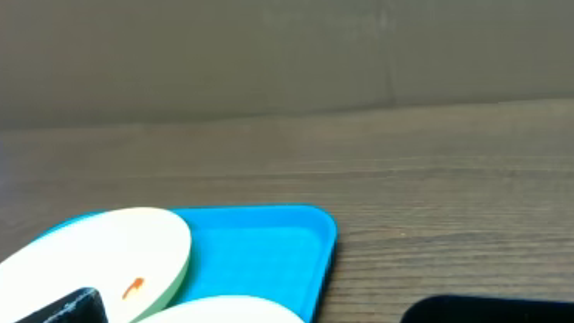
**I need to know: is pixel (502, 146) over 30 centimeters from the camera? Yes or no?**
yes

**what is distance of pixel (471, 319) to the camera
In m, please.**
0.283 meters

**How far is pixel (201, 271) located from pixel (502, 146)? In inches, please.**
12.2 inches

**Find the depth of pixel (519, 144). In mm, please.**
483 millimeters

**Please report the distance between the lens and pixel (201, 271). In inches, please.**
16.8 inches

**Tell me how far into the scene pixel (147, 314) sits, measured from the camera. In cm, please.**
37.7 centimeters

